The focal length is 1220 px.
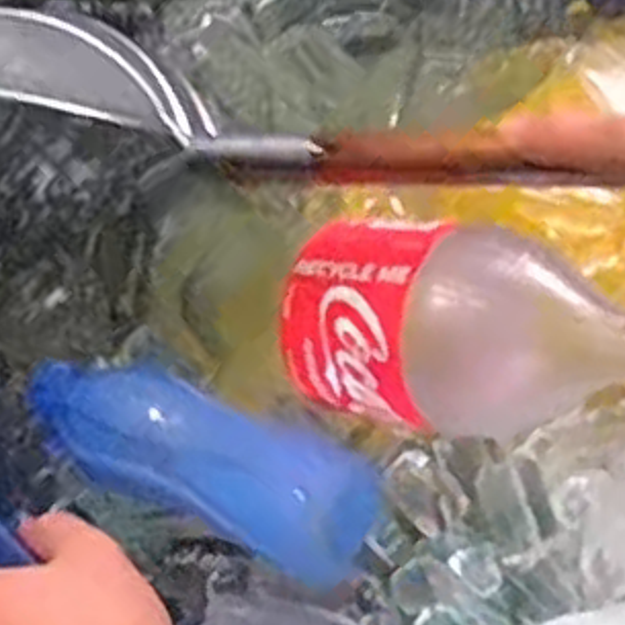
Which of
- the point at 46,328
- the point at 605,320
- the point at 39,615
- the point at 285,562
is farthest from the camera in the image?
the point at 46,328

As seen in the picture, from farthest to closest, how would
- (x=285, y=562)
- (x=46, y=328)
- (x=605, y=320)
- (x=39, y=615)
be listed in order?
(x=46, y=328), (x=285, y=562), (x=605, y=320), (x=39, y=615)

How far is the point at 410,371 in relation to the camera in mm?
571

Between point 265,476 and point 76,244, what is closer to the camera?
point 265,476

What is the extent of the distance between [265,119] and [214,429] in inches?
7.61

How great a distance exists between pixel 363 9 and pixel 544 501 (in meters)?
0.307

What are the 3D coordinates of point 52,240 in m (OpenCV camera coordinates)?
(-0.152, -0.042, 0.707)

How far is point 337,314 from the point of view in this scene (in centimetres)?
60.2

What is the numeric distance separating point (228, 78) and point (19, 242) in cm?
15.6

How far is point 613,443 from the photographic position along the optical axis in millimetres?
655

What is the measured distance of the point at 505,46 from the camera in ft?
2.409

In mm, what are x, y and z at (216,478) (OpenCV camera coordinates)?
(-50, 86, 629)

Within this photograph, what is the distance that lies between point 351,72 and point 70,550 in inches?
14.57

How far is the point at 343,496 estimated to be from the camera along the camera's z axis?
641mm

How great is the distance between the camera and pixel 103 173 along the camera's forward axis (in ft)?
2.355

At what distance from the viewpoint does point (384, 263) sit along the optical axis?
1.960ft

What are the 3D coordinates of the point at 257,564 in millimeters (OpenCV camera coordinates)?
(-29, 131, 631)

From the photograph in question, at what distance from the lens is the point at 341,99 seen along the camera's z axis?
72.3cm

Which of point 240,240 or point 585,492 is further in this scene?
point 240,240

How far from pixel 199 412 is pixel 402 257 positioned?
14.0 cm

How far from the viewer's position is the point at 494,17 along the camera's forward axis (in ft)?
2.426

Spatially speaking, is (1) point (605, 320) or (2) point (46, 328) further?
(2) point (46, 328)

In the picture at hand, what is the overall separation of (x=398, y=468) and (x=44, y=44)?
286 millimetres
